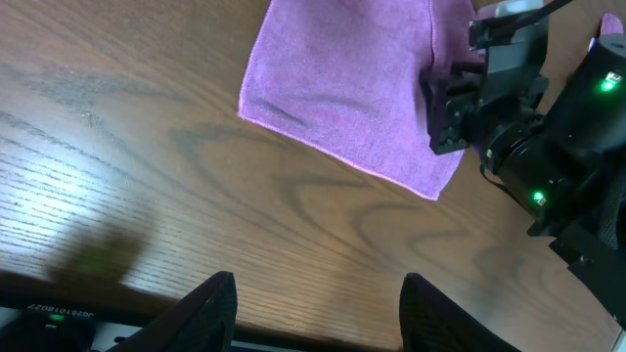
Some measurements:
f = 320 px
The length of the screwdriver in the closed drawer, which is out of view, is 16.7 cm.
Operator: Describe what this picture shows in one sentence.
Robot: A wrist or gripper camera looks down at a wooden surface with a pinkish-purple cloth on it, with a black robotic device with green lights at the right and dark gripper fingers at the bottom edge.
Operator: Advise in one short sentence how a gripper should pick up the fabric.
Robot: Pinch a corner or edge of the fabric gently and lift it slowly.
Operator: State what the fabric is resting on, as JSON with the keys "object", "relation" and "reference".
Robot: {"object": "pinkish-purple cloth", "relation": "on", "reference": "wooden surface"}
Operator: Range to the point at (342, 88)?
Robot: approximately 341 mm
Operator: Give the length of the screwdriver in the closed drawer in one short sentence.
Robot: The screwdriver is 16.7 cm long.
